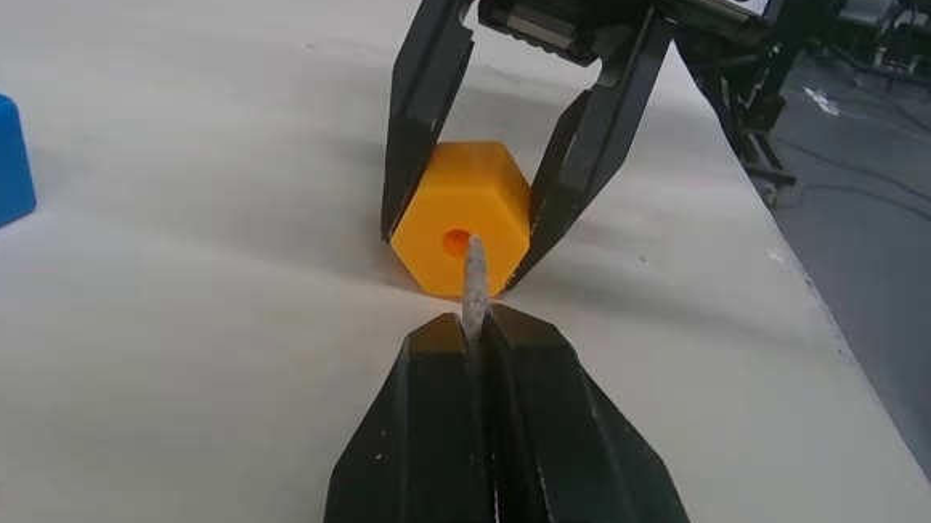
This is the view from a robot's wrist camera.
Input: How wide is the orange-yellow block where the fingers would close on it?
Output: roughly 2.8 centimeters
Input: How far is the orange-yellow block from me, looking through this camera?
Output: roughly 13.6 centimeters
